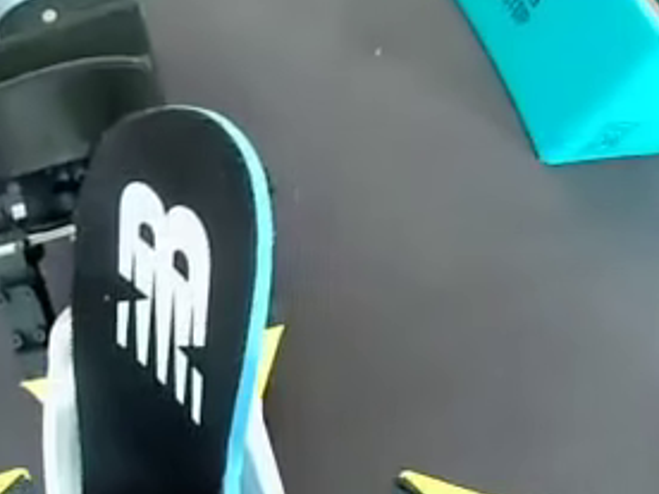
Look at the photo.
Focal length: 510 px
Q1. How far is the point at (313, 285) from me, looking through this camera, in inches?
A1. 10.8 inches

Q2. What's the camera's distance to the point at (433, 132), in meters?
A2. 0.319 meters

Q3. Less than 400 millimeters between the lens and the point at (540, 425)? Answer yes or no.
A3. Yes

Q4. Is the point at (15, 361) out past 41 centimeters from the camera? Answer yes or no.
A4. No

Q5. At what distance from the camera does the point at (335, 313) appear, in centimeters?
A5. 27.1 centimeters

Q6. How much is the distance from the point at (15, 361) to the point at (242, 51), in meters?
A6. 0.246 meters

